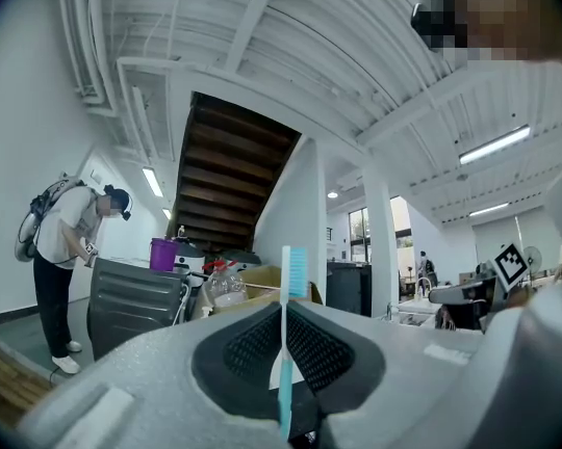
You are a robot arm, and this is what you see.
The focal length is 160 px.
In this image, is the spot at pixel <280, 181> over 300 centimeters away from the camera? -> No
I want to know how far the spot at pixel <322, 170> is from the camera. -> 158.9 centimeters
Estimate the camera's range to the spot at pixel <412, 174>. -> 233.7 centimeters
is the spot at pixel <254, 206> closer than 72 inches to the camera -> No
